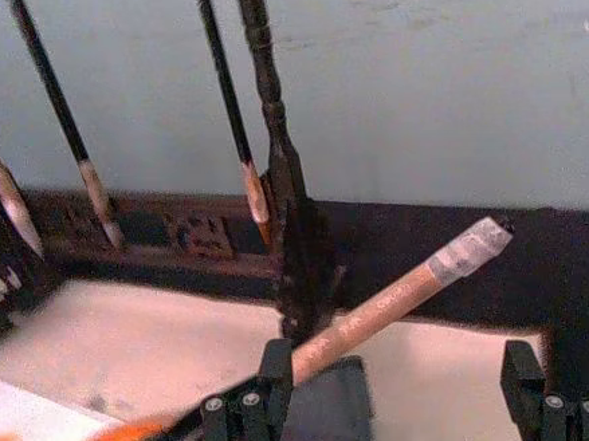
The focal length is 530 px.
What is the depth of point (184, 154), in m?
0.554
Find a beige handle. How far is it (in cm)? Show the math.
Location: (486, 239)
Edge pixels: (387, 287), (406, 314)
Size in the image = sqrt((406 - 387)**2 + (314 - 287)**2) = 33 px
Actual size ~ 1.3 cm
Depth = focal length * actual size / size in the image = 530 * 1.3 / 33 = 20.9 cm
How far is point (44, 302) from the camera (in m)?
0.433
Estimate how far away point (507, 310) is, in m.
0.354
